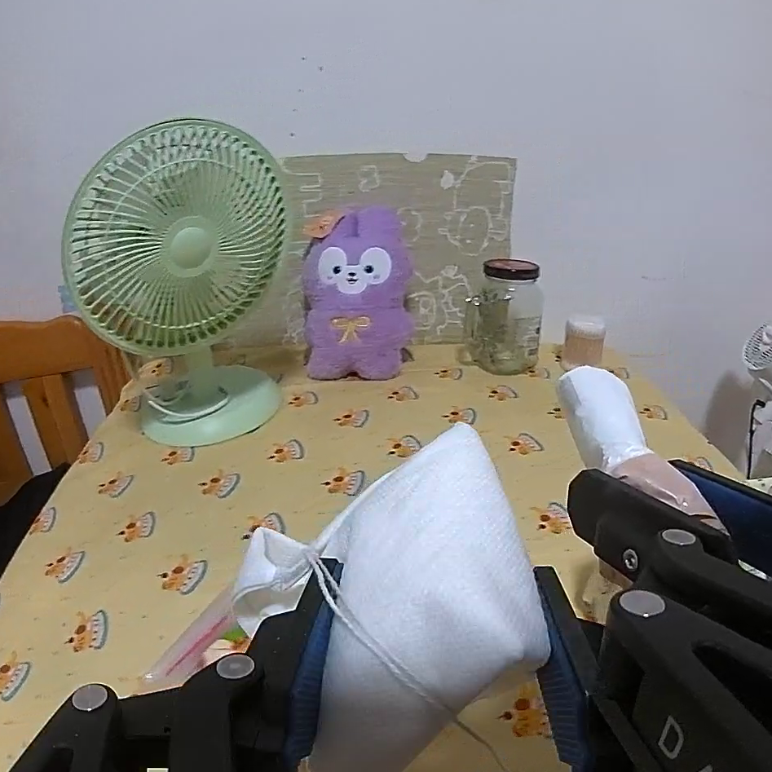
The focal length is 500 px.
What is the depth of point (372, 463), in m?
0.47
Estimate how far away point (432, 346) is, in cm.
72.7
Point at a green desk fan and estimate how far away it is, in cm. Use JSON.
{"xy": [179, 225], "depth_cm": 34.7}
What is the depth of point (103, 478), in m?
0.43
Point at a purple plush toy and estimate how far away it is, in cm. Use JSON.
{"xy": [355, 269], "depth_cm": 58.5}
